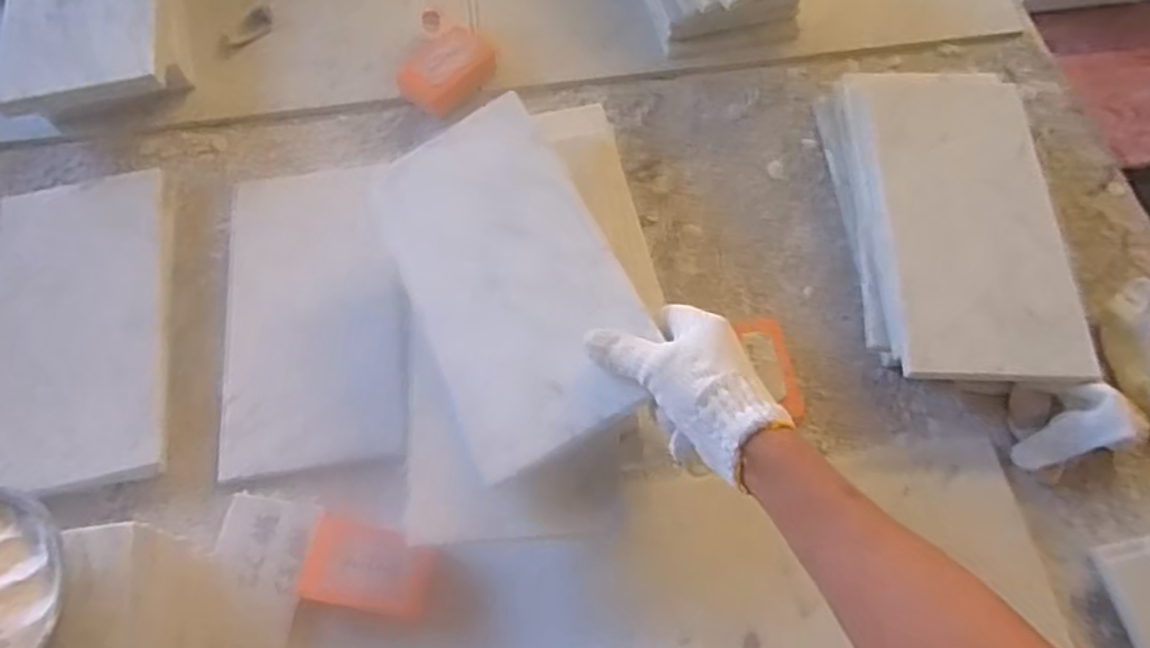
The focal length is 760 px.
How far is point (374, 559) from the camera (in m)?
0.559
